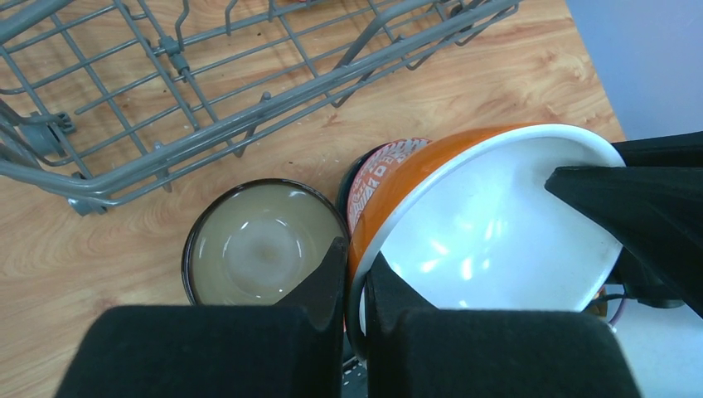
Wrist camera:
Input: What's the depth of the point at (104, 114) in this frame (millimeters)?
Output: 300
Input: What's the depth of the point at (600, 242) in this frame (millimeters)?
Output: 150
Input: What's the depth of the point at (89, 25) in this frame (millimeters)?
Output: 308
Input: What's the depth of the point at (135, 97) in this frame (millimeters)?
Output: 312
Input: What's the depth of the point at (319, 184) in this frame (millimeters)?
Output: 368
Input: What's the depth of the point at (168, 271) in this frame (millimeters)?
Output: 299
